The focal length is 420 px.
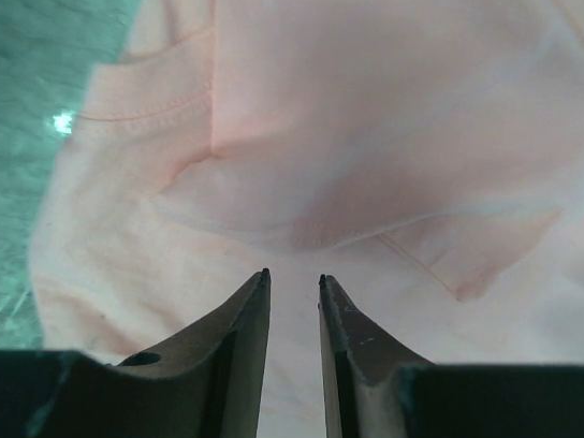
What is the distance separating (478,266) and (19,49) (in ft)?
0.721

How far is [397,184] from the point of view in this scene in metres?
0.189

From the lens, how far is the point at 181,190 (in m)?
0.185

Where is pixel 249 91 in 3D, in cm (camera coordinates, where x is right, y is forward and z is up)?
(-1.7, 16.9, 5.0)

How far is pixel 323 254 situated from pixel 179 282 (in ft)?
0.231

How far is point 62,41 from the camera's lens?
0.159 metres

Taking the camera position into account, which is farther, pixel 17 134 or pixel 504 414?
pixel 17 134

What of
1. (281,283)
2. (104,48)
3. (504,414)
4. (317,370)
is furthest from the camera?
(317,370)

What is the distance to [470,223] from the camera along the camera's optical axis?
0.200 metres

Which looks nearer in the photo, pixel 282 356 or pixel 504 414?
pixel 504 414

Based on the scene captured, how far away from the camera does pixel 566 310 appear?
22.7 centimetres

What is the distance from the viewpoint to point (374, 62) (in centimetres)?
16.7

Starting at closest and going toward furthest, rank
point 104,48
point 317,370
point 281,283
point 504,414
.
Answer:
1. point 504,414
2. point 104,48
3. point 281,283
4. point 317,370

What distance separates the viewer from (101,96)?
0.156m

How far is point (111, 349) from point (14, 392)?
20.1 centimetres

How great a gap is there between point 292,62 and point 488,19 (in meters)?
0.079

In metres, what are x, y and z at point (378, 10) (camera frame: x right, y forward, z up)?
(0.033, 0.160, 0.079)

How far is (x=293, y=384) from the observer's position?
23.8 cm

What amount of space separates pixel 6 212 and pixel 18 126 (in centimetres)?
4.0

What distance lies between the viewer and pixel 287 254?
201mm

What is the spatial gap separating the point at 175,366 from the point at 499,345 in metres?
0.223

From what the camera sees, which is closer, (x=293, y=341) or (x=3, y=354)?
(x=3, y=354)

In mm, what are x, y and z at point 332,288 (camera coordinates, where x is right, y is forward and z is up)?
(12, 127, -21)
